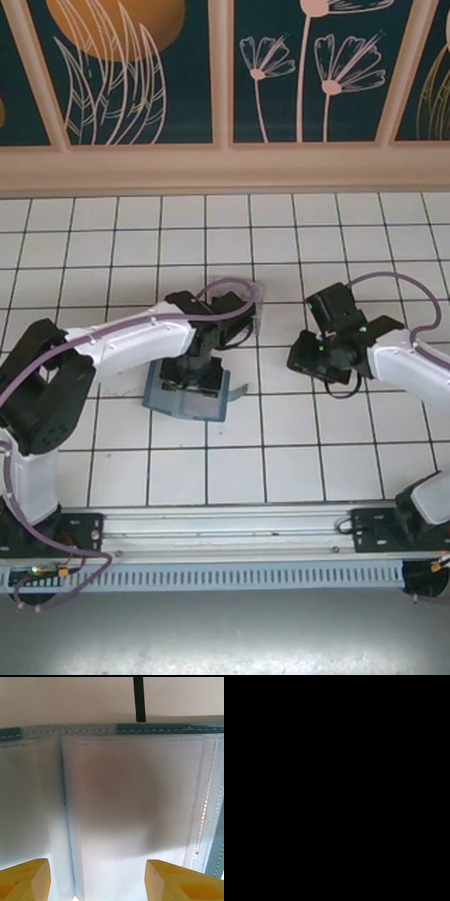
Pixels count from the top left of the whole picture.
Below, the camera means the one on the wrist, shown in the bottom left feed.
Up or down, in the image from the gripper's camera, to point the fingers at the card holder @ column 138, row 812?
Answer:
up
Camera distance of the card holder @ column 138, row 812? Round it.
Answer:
4 inches
